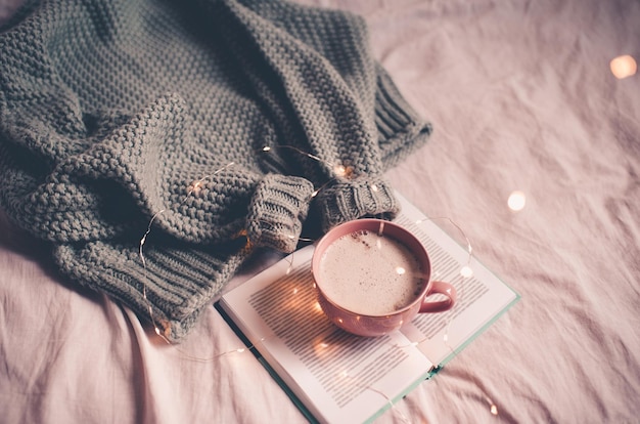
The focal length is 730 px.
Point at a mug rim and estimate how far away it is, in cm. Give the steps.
Position in the image: (367, 225)
Edge pixels: (315, 246), (430, 273)
Span in the image = sqrt((430 - 315)^2 + (273 - 246)^2) = 118 px
Real span ≈ 10.1 cm
Depth = focal length * real span / span in the image = 730 * 10.1 / 118 = 62.5 cm
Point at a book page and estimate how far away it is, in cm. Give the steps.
Position in the image: (467, 288)
Edge pixels: (398, 194), (463, 345)
Span in the image = sqrt((463 - 398)^2 + (345 - 194)^2) = 164 px
Real span ≈ 15.0 cm
Depth = focal length * real span / span in the image = 730 * 15.0 / 164 = 66.8 cm
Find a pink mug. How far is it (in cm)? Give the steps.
Position in the image: (369, 268)
Edge pixels: (312, 258), (455, 300)
Span in the image = sqrt((455 - 312)^2 + (300 - 258)^2) = 149 px
Real span ≈ 12.6 cm
Depth = focal length * real span / span in the image = 730 * 12.6 / 149 = 61.7 cm
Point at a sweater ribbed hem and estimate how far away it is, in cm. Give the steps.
Position in the image: (156, 277)
Edge pixels: (60, 268), (224, 283)
Span in the image = sqrt((224 - 60)^2 + (283 - 268)^2) = 165 px
Real span ≈ 14.7 cm
Depth = focal length * real span / span in the image = 730 * 14.7 / 165 = 65.0 cm
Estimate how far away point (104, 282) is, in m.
0.641
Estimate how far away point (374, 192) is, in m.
0.683
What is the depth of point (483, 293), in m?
0.664
